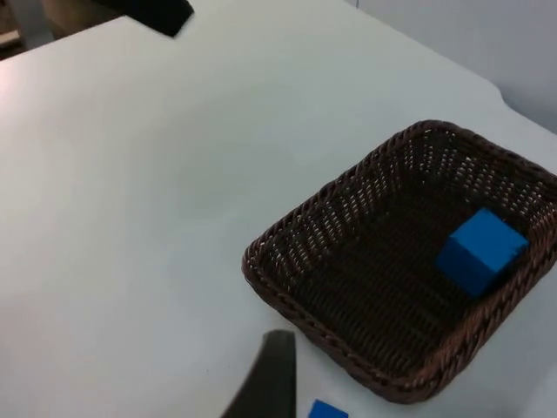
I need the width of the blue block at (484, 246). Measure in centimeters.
About 6.8 cm.
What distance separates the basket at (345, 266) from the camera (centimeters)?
51.3 cm or so.
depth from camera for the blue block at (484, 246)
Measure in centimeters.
46.1 cm, roughly.
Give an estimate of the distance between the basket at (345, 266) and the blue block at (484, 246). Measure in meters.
Somewhere around 0.126 m.
